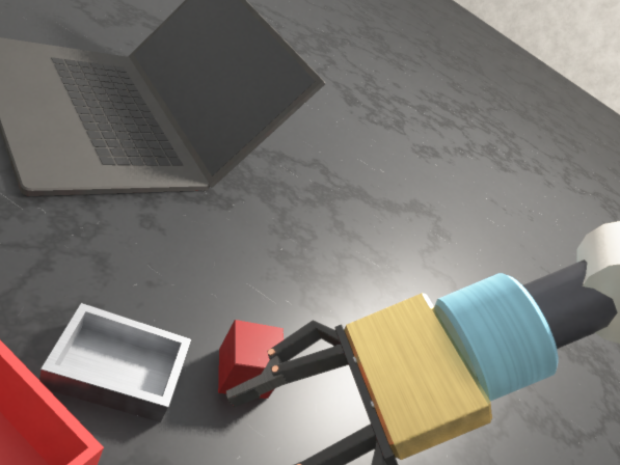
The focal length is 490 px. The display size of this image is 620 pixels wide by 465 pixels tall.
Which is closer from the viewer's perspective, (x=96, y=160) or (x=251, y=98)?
(x=96, y=160)

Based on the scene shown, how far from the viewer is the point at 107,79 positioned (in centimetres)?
78.5

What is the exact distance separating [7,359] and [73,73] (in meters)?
0.552

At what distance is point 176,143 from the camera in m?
0.735

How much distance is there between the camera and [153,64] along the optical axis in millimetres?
834

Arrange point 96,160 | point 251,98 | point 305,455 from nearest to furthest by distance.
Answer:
point 305,455 < point 96,160 < point 251,98

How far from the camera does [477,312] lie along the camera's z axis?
0.291 metres

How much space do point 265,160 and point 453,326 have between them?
59.0 cm

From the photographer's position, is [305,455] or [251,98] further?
[251,98]

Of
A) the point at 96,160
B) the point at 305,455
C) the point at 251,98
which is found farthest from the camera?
the point at 251,98

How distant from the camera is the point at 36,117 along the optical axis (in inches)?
25.39

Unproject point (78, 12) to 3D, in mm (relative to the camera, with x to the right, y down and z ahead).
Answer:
(-439, -417, 939)

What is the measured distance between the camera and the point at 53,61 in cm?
75.6

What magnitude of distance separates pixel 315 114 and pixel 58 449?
0.841 meters

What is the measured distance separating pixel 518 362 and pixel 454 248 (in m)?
0.622

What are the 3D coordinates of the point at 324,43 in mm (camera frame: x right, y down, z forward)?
(44, -568, 1473)

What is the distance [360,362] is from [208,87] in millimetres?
570

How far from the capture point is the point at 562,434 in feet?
2.101

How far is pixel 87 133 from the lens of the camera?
2.181 ft

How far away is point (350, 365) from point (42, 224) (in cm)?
39.6

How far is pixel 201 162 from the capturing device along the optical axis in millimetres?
716

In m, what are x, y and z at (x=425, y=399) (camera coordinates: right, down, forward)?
(0.068, 0.099, 0.287)

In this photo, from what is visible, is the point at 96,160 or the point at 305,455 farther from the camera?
the point at 96,160
